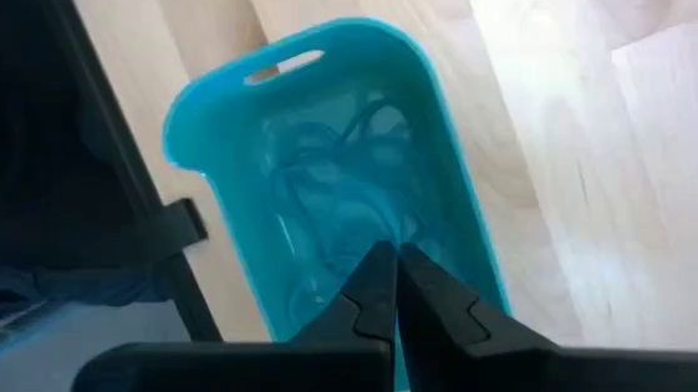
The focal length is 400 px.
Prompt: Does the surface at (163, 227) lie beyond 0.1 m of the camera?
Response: Yes.

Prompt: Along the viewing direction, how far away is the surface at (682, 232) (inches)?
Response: 6.9 in.

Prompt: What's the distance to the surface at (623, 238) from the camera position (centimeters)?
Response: 18.0 cm.

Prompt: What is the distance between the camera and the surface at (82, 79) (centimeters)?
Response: 21.9 cm.

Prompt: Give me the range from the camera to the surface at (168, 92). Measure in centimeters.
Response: 21.2 cm.

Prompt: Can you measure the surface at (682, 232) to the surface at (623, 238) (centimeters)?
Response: 2.4 cm.

